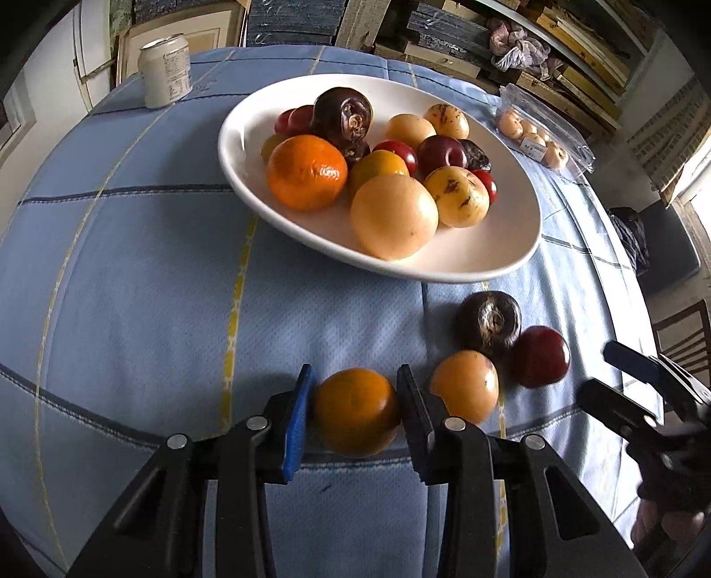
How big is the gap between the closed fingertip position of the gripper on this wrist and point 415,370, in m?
0.034

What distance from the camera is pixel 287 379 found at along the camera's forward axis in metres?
0.127

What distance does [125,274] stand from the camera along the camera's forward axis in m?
0.124

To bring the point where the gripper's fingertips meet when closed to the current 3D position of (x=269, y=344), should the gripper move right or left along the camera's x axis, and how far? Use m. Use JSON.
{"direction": "left", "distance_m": 0.044}

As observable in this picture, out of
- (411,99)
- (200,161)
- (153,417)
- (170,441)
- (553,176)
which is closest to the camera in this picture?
(170,441)

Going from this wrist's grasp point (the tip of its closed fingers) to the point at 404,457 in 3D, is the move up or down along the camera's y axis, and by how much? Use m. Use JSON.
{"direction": "down", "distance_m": 0.045}

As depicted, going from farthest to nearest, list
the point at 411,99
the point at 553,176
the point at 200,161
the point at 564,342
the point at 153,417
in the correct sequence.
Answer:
1. the point at 553,176
2. the point at 411,99
3. the point at 200,161
4. the point at 564,342
5. the point at 153,417

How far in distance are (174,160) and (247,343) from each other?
0.171 m

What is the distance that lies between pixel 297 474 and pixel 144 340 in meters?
0.107

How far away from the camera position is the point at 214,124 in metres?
0.191

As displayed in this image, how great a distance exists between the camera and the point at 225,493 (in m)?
0.048

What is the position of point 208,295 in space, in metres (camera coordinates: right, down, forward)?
(-0.081, -0.004, 0.133)

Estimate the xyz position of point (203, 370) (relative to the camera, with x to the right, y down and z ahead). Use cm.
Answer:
(-7.7, 3.4, 11.9)

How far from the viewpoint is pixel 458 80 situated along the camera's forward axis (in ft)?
1.207

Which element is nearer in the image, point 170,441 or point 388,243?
point 170,441

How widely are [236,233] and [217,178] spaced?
0.057m

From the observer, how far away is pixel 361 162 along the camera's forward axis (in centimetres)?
14.2

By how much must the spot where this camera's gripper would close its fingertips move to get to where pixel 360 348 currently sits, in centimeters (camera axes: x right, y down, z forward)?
(0.2, -1.1, 1.0)

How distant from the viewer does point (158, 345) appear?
11.6cm

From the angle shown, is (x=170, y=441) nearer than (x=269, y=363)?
Yes

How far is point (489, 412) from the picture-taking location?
0.119m

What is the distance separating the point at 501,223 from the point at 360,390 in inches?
6.66

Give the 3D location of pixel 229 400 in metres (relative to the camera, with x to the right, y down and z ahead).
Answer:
(-0.062, 0.047, 0.116)

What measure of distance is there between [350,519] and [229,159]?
20.4cm

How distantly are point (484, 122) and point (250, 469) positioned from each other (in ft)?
1.473

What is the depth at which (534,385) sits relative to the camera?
0.136 meters

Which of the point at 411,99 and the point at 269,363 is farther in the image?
the point at 411,99
